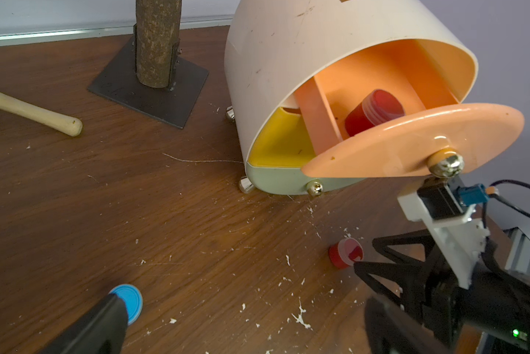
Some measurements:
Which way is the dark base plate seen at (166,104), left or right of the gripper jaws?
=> Left
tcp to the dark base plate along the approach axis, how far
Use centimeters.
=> 32.1 cm
